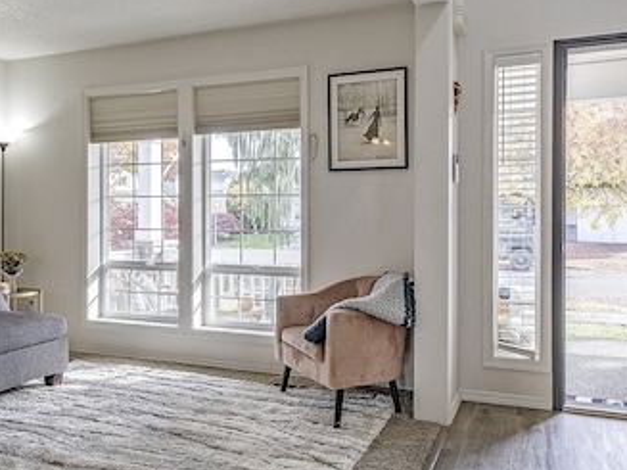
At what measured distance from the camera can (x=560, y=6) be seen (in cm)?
350

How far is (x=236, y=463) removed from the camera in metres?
2.91

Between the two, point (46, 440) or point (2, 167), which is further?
point (2, 167)

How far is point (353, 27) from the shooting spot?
13.6 ft

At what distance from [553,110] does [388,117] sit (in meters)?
1.02

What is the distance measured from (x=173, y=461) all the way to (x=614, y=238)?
6022mm

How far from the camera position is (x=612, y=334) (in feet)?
18.8

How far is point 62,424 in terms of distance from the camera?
339 centimetres

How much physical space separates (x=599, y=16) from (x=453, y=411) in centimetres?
238

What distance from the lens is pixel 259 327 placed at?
15.0ft

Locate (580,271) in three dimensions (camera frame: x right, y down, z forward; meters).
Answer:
(3.10, 0.42, 7.18)

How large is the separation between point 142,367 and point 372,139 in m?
2.31

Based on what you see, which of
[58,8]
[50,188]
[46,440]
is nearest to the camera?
[46,440]

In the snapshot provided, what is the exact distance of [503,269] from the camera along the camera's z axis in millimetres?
3742

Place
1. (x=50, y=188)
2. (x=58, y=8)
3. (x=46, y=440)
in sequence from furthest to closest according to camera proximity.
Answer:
(x=50, y=188) > (x=58, y=8) > (x=46, y=440)

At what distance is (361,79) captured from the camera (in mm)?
4088

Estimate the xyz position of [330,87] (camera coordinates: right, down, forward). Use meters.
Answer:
(0.12, -1.00, 4.17)

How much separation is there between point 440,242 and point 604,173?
14.9 ft

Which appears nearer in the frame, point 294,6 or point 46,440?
point 46,440

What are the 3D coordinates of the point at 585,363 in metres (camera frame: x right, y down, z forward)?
(2.05, 0.96, 4.67)

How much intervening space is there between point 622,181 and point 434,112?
4.58 m

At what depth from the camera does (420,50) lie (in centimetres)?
334

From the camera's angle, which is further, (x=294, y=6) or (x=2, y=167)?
(x=2, y=167)
